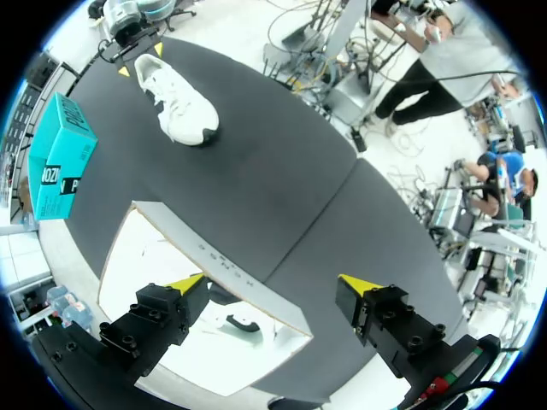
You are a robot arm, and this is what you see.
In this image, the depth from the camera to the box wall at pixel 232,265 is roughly 0.323 meters.
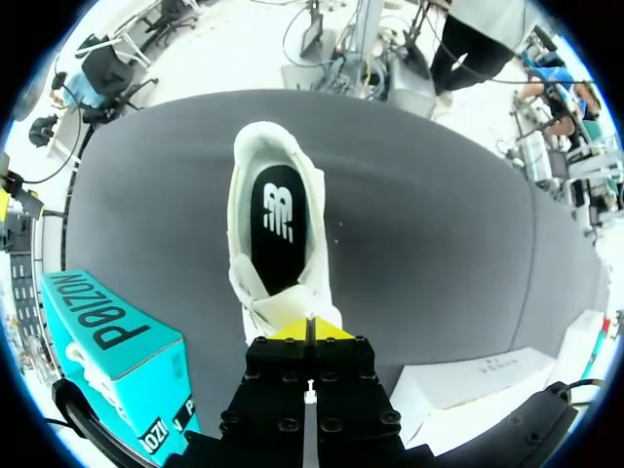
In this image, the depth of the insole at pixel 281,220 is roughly 0.204 meters.
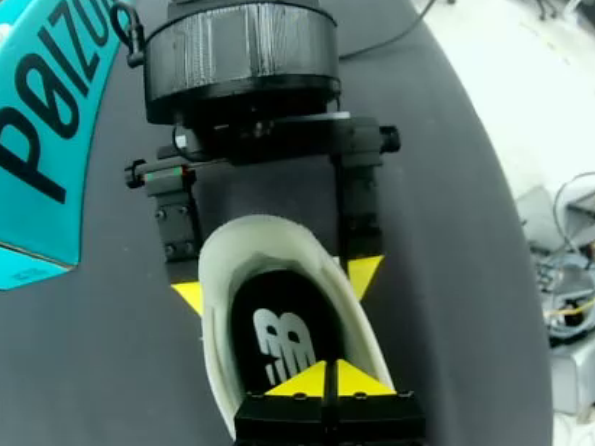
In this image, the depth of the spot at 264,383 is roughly 0.156 meters.
